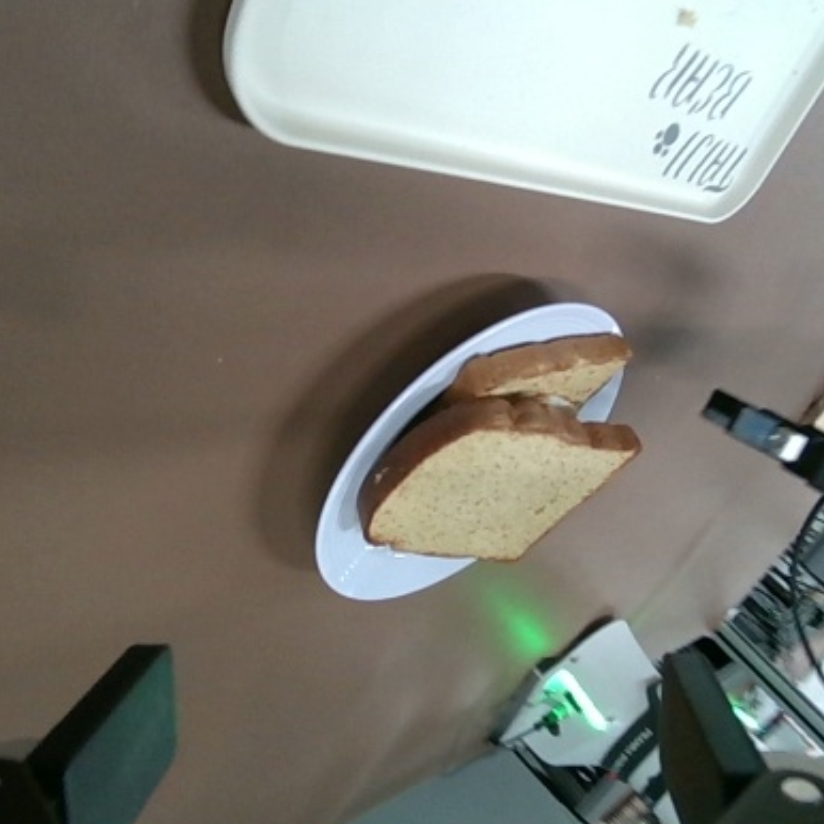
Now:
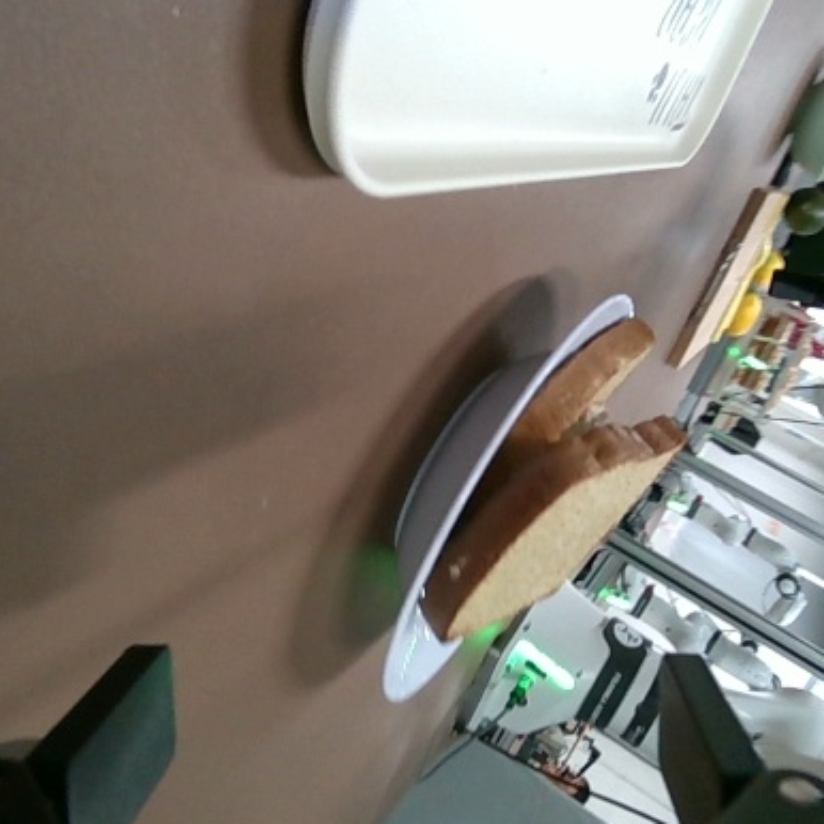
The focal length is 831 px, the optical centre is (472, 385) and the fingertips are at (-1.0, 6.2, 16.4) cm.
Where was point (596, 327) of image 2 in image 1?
[560, 327]
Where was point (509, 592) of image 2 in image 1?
[436, 522]
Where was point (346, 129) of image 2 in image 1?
[244, 83]
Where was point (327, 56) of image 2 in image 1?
[231, 36]
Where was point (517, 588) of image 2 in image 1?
[445, 521]
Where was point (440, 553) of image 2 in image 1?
[373, 466]
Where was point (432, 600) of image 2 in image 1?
[362, 502]
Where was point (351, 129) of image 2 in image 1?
[248, 84]
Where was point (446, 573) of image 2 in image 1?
[372, 480]
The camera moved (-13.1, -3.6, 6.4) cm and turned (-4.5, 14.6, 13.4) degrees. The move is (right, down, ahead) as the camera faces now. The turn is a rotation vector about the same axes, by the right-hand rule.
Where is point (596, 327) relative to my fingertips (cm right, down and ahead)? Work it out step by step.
In image 1: (560, 327)
Lens distortion: small
Without the rotation = (560, 327) rotated by (4.5, -14.6, -13.4) degrees = (325, 266)
Parallax in x = 325 - 596 = -271 px
Pixels from centre = 325 - 472 = -147 px
Depth = (focal length * move right - pixels from centre * move ahead) / parallax = (831 * (-13.1) - (-147) * 6.4) / (-271) = (-10886.1 - (-940.8)) / (-271) = -9945.3 / (-271) = 36.7 cm
Right of the camera = (x - centre x) * depth / focal length = (596 - 472) * 36.7 / 831 = 5.5 cm
Down from the camera = (y - centre y) * depth / focal length = (327 - 385) * 36.7 / 831 = -2.6 cm
Offset = (right, down, depth) - fingertips = (5.5, -2.6, 36.7) - (-1.0, 6.2, 16.4) = (6.5, -8.8, 20.3) cm
Would closing now pinch that exact spot? no
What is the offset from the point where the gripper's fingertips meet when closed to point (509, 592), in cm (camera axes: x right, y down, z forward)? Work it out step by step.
In image 1: (436, 522)
Lens distortion: small
Without the rotation = (436, 522) rotated by (4.5, -14.6, -13.4) degrees = (247, 490)
Parallax in x = 247 - 509 = -262 px
Pixels from centre = 247 - 472 = -225 px
Depth = (focal length * move right - pixels from centre * move ahead) / parallax = (831 * (-13.1) - (-225) * 6.4) / (-262) = (-10886.1 - (-1440)) / (-262) = -9446.1 / (-262) = 36.1 cm
Right of the camera = (x - centre x) * depth / focal length = (509 - 472) * 36.1 / 831 = 1.6 cm
Down from the camera = (y - centre y) * depth / focal length = (592 - 385) * 36.1 / 831 = 9.0 cm
Offset = (right, down, depth) - fingertips = (1.6, 9.0, 36.1) - (-1.0, 6.2, 16.4) = (2.6, 2.8, 19.7) cm
Would closing now pinch that exact spot? no
